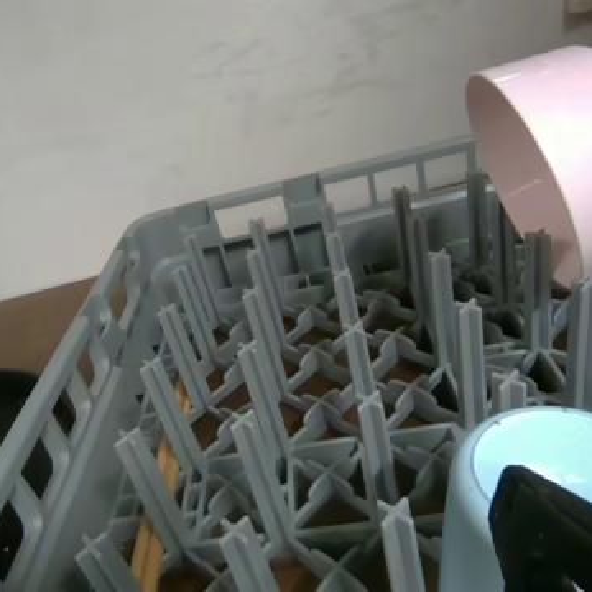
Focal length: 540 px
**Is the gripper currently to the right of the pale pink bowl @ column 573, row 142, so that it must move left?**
Nope

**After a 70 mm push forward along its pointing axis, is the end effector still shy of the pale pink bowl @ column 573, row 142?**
Yep

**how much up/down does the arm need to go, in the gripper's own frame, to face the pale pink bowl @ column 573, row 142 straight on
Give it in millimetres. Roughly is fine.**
up by 37

